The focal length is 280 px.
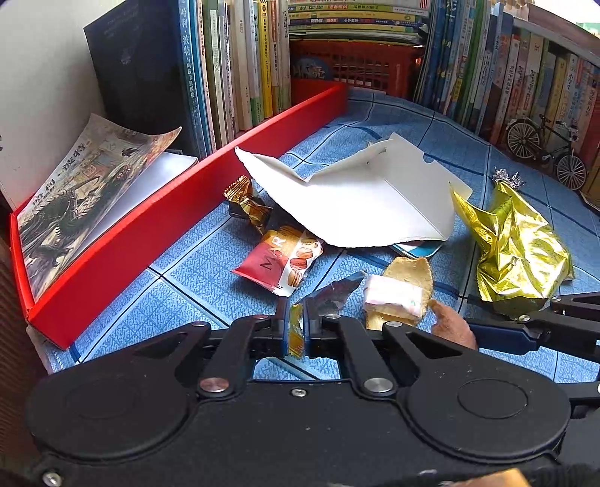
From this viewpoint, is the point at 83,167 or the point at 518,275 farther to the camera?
the point at 83,167

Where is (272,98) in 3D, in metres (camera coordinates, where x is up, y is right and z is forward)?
(0.234, -0.045, 0.432)

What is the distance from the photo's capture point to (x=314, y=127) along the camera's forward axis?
0.374 meters

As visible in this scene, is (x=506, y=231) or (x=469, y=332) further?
(x=506, y=231)

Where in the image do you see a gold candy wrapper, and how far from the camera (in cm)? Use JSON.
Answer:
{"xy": [248, 204], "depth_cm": 22.9}

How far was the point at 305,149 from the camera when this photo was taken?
33.9cm

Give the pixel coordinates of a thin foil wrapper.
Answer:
(332, 296)

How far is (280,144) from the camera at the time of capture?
0.323 m

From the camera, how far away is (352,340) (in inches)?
3.32

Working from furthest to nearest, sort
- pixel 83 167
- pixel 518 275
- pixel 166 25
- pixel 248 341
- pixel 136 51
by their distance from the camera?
pixel 83 167 → pixel 136 51 → pixel 166 25 → pixel 518 275 → pixel 248 341

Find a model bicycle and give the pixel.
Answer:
(544, 150)

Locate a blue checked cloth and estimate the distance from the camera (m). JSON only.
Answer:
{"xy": [188, 277], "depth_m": 0.209}

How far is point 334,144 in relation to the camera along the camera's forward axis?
34.9 cm

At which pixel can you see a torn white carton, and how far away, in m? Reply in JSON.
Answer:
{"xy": [356, 199], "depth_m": 0.264}

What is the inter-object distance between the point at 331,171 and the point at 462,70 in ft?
0.967

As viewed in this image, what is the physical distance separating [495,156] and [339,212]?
30.1 cm

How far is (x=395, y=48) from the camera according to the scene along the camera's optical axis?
0.332 meters

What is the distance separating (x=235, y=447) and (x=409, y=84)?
0.479m

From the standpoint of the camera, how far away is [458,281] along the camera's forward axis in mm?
197

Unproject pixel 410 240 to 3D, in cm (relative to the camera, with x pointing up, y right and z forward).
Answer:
(-0.4, 9.3, 22.2)

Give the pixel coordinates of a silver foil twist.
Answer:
(506, 178)

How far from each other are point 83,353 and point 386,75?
51.6 cm

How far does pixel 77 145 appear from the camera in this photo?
29.9 centimetres
